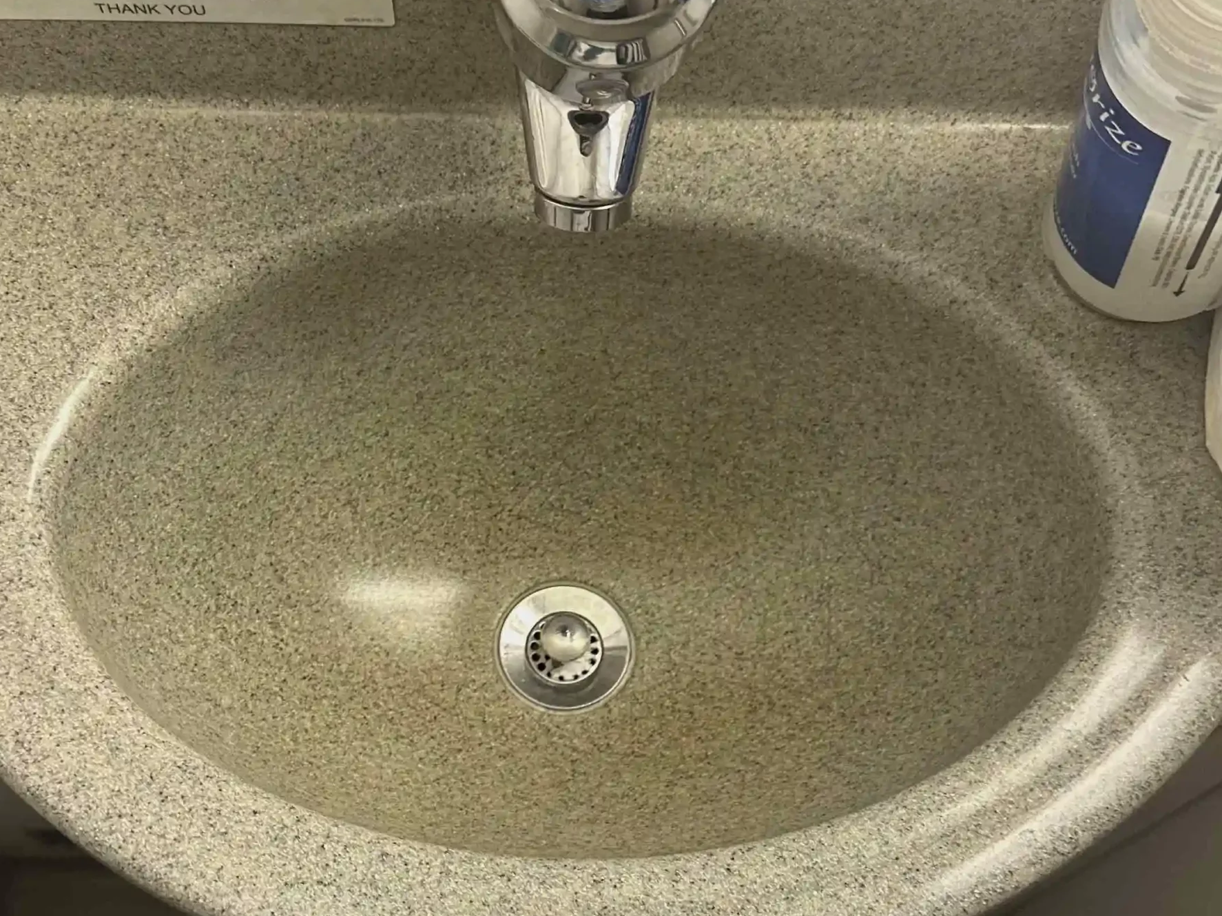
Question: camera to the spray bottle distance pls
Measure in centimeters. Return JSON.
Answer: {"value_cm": 49.9}

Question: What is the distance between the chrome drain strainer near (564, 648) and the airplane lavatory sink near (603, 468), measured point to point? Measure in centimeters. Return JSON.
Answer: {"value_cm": 5.6}

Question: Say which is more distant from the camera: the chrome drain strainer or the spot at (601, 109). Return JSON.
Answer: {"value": "chrome drain strainer"}

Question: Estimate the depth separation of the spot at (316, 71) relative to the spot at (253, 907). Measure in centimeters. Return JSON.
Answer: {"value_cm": 10.3}

